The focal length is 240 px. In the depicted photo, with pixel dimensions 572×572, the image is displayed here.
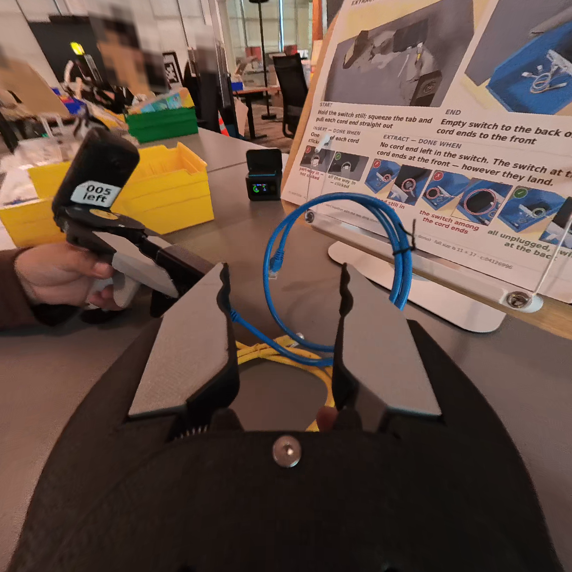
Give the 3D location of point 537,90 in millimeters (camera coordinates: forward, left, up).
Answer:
(167, -175, 136)

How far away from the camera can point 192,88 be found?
8.037 ft

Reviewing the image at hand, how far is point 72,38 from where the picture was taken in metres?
4.371

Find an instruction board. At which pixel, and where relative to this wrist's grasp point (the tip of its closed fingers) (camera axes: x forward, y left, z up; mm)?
(433, 139), offset (53, -127, 112)

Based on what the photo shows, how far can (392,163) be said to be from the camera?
0.228m

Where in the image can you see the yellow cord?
[269, 353]

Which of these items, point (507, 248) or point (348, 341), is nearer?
point (348, 341)

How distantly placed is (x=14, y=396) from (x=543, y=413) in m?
0.473

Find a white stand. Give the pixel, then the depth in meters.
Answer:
[433,303], 0.283 meters

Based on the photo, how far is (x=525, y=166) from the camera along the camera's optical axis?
0.568 ft

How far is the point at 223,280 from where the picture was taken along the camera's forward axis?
11.5cm

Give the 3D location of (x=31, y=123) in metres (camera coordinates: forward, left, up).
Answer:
(2.491, 2.646, 1.687)

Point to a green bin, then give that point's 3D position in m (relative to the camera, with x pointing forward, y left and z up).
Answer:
[164,124], at (1.036, 0.526, 0.699)

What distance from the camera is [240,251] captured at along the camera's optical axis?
391 millimetres

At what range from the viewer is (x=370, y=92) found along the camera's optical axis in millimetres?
236

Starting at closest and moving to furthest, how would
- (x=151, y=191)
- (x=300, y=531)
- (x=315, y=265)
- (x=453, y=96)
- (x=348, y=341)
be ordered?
(x=300, y=531), (x=348, y=341), (x=453, y=96), (x=315, y=265), (x=151, y=191)

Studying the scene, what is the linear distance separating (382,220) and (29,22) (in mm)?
7565

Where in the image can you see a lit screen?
[263, 182]

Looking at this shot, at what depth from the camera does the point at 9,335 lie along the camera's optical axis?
0.939 ft

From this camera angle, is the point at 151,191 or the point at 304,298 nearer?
the point at 304,298

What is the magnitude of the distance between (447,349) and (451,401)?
219 millimetres

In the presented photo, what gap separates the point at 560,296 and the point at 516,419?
0.346 feet
